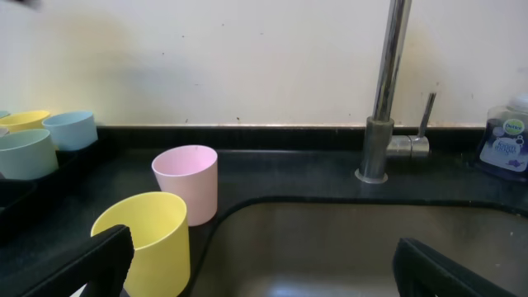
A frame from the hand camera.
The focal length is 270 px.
fingertip plane to the faucet at (384, 145): 27.5 cm
side shift to align with the yellow cup at (151, 211): Left by 11.4 cm
approach-axis distance from fingertips to the pink cup at (186, 164): 23.0 cm
